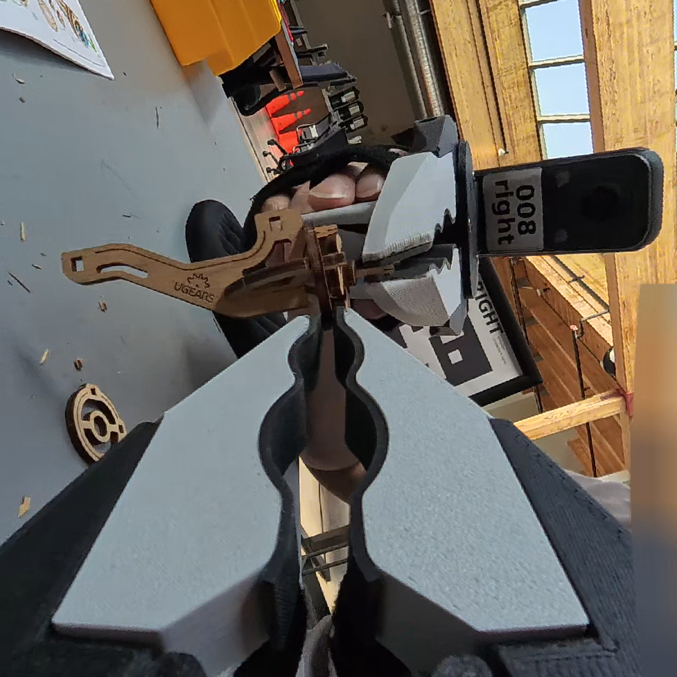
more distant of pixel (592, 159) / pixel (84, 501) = pixel (592, 159)
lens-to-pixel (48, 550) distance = 72 mm
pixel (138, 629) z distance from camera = 63 mm
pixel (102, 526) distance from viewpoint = 76 mm
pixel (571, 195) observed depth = 267 mm
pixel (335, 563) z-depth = 1624 mm
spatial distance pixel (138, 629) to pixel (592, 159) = 265 mm
